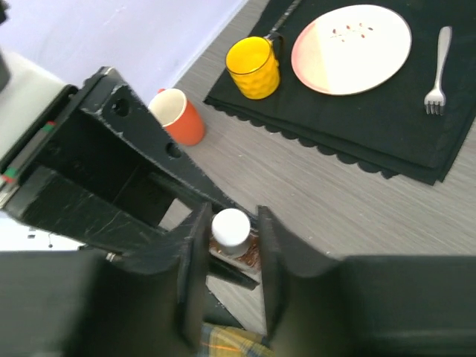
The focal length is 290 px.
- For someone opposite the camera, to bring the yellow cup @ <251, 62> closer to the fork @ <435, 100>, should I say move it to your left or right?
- left
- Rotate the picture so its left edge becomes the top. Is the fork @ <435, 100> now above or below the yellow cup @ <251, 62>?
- below
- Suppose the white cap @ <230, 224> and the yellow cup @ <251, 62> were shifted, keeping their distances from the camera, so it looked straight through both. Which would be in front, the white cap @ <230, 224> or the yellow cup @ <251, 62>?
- the white cap
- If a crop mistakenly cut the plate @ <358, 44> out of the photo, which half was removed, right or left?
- right
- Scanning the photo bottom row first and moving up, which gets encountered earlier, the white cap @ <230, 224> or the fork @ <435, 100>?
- the white cap
